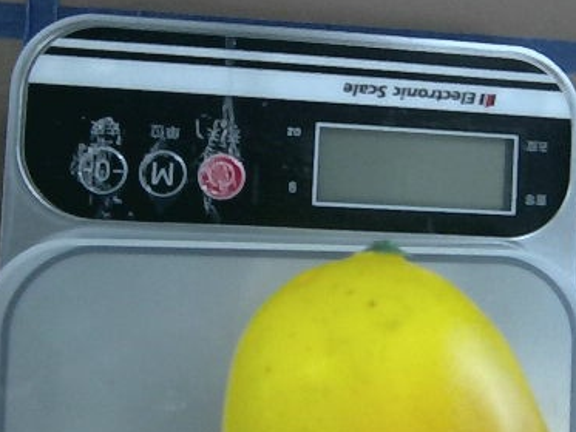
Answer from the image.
How far back from the lens is the red button at 223,176? Give it in inches.
7 inches
